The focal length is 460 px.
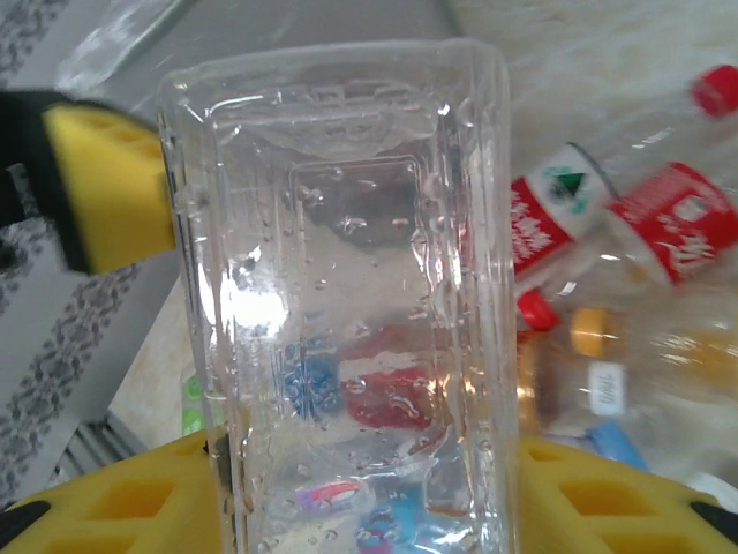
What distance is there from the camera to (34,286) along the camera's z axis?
0.65 m

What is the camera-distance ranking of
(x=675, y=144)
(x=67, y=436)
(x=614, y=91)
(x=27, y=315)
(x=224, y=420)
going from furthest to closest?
(x=67, y=436), (x=27, y=315), (x=614, y=91), (x=675, y=144), (x=224, y=420)

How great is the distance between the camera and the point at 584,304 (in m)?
0.28

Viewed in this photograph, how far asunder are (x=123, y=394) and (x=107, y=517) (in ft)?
2.29

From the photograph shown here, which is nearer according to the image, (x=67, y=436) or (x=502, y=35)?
(x=502, y=35)

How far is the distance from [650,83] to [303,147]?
1.343 ft

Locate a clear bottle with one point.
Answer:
[346, 289]

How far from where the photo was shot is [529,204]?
0.31 meters

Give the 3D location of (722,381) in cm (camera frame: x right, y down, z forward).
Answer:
(17.3, 4.9, 21.9)

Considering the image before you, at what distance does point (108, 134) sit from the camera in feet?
0.47

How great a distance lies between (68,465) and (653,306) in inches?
31.06

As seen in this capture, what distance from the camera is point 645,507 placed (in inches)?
2.48

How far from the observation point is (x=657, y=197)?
0.26 meters

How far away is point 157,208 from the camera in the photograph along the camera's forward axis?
0.14 metres

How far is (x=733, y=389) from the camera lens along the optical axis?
0.730 feet

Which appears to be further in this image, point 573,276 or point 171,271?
point 171,271

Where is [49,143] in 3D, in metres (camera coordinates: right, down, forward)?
(-0.104, -0.045, 0.146)
